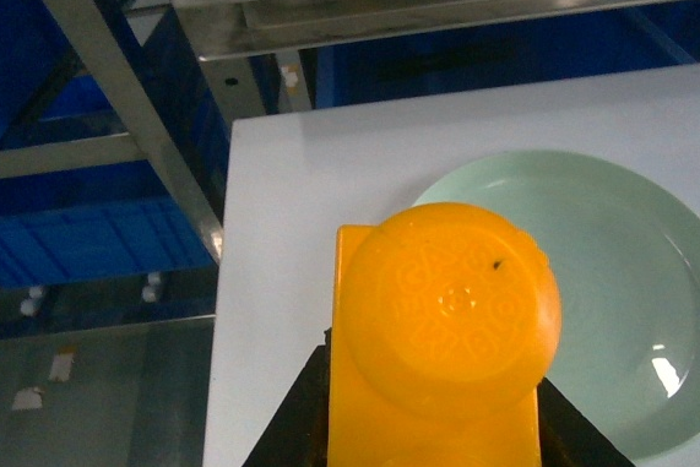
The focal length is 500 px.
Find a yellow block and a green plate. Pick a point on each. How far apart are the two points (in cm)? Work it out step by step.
Yellow block: pixel (448, 305), depth ≈ 6.3 cm
Green plate: pixel (649, 360), depth ≈ 25.3 cm
Offset in the image plane ≈ 14.1 cm
Depth offset = 25.3 - 6.3 = 19.0 cm
Total distance = √(offset in the image plane² + depth offset²) = √(14.1² + 19.0²) = 23.7 cm
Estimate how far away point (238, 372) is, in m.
0.28
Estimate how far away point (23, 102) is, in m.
0.55
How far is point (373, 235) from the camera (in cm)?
7.2
